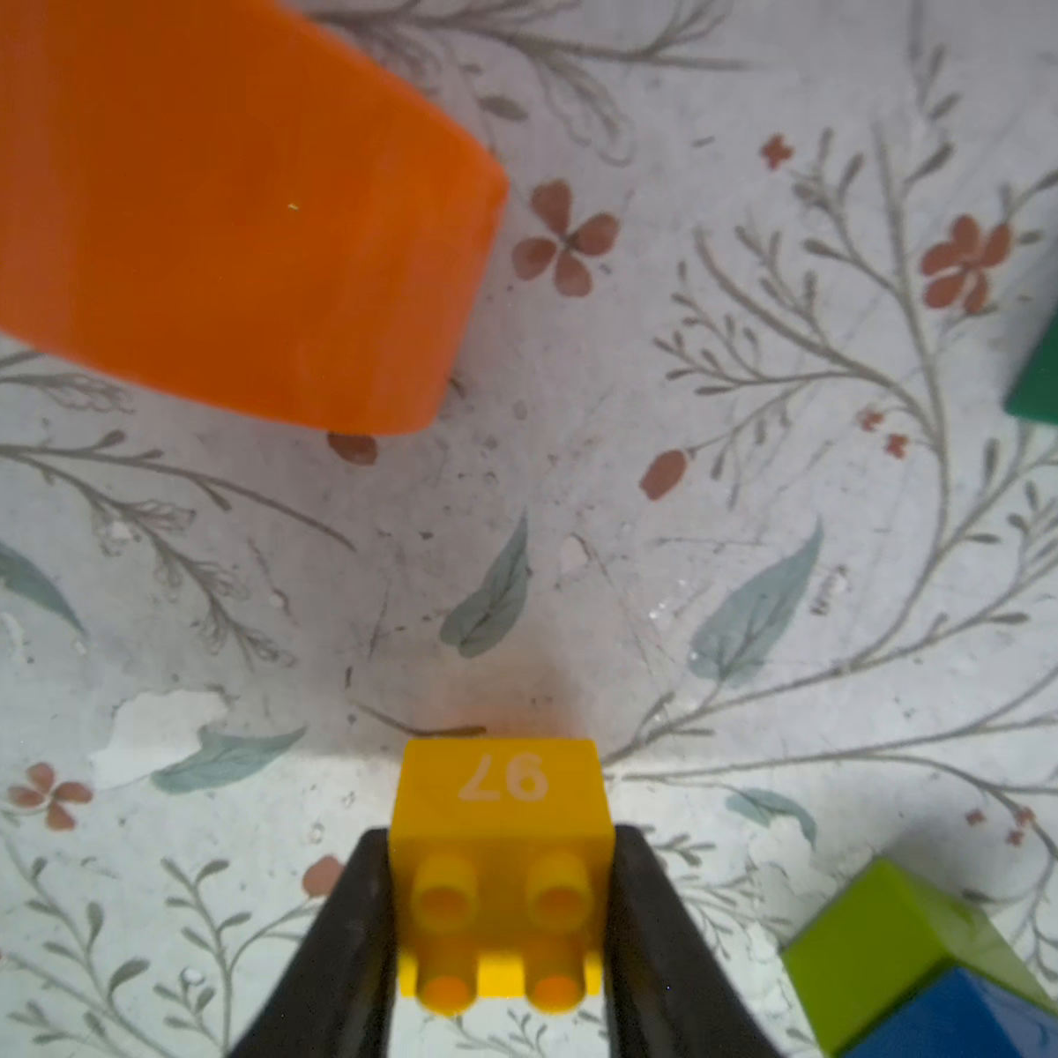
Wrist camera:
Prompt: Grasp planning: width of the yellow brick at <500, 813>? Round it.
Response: 3 cm, roughly.

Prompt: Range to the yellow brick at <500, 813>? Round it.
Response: About 8 cm.

